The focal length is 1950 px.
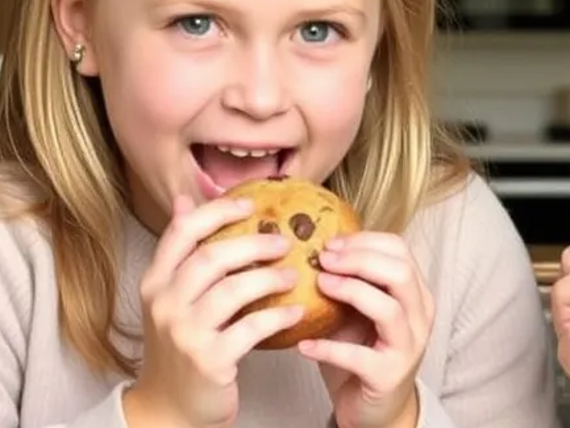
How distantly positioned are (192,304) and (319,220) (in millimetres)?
103

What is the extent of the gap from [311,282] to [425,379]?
327 mm

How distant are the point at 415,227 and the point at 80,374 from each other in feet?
1.01

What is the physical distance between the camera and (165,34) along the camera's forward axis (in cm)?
146

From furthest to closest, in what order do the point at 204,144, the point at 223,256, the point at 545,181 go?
the point at 545,181, the point at 204,144, the point at 223,256

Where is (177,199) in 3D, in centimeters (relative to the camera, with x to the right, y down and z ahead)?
(-8, -1, 142)

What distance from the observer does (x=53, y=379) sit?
5.11 ft

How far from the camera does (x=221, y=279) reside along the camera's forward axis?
1281 millimetres

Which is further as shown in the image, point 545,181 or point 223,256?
point 545,181

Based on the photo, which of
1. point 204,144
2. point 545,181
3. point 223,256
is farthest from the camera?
point 545,181

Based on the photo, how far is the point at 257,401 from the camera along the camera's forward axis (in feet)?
5.21

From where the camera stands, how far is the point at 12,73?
1640 mm

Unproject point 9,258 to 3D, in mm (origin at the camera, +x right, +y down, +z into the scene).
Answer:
(-216, 36, 1566)

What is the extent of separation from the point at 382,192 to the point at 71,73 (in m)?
0.27

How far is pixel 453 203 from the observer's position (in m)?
1.65

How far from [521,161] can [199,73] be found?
4079 mm

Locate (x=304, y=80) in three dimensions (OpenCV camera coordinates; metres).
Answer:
(0.01, -0.10, 1.44)

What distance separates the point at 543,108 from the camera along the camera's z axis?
6.11m

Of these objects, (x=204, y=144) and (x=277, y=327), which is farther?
(x=204, y=144)

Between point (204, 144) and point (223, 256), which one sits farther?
point (204, 144)

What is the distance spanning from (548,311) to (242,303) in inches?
28.8

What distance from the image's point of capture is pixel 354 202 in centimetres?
164

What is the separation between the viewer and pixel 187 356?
128 cm
